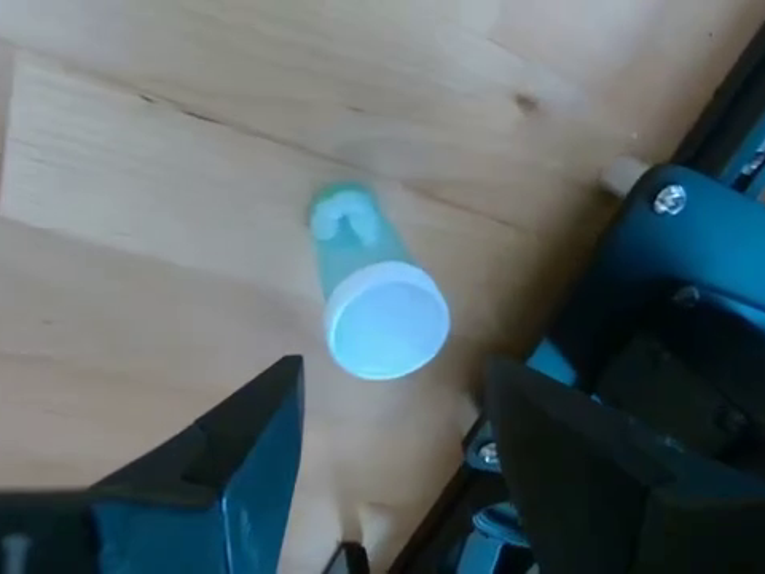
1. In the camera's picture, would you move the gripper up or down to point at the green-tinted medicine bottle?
Up.
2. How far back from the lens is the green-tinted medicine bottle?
104 mm.
